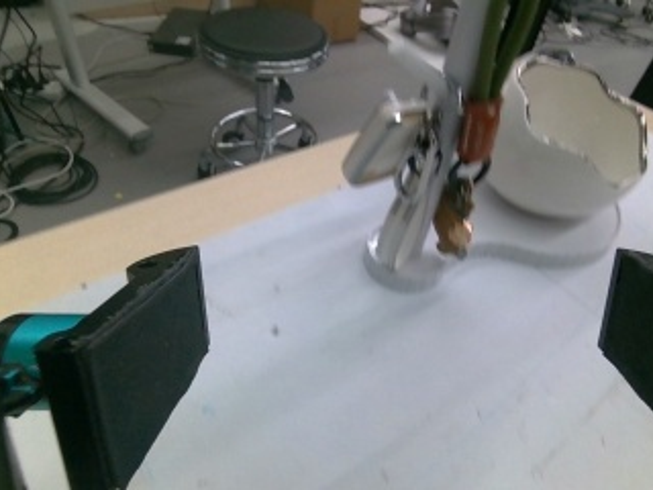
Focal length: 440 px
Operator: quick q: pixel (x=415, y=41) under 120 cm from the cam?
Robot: No
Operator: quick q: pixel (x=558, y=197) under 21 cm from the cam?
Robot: No
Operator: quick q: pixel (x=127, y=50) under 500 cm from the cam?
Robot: Yes
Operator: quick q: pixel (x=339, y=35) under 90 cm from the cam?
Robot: No
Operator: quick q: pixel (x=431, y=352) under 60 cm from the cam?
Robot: Yes
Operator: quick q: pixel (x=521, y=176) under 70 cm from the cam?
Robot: Yes
